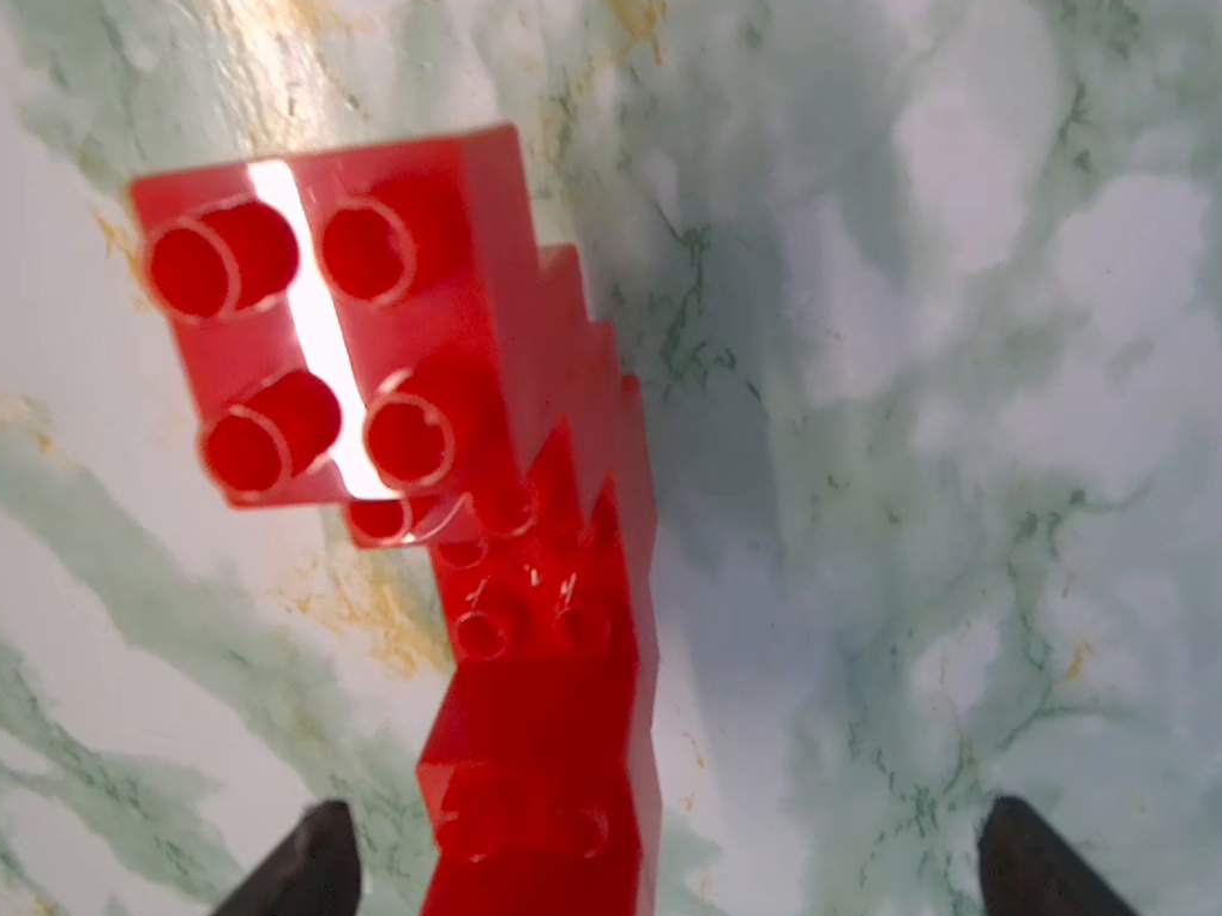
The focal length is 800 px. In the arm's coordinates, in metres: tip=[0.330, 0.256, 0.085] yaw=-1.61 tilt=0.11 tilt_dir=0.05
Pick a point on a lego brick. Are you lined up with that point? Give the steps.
Lego brick: at (535, 759)
Spot straight below the gripper: (654, 688)
Offset right in the picture: about -0.017 m
Offset up in the picture: about -0.003 m
Picture right, in the arm's axes = (cos(yaw), sin(yaw)) = (cos(-1.61), sin(-1.61)) = (-0.039, -0.999)
Picture up, in the arm's axes = (-sin(yaw), cos(yaw)) = (0.999, -0.039)
Move = offset right * picture right + offset up * picture up = -0.017 * (-0.039, -0.999) + (-0.003) * (0.999, -0.039) = (-0.002, 0.017) m
Target = tip + move = (0.330, 0.256) + (-0.002, 0.017) = (0.328, 0.273) m
Distance to move = sqrt((-0.002)^2 + 0.017^2) = 0.017 m
Lined up (within 0.02 m)? 0.017 < 0.02, so yes
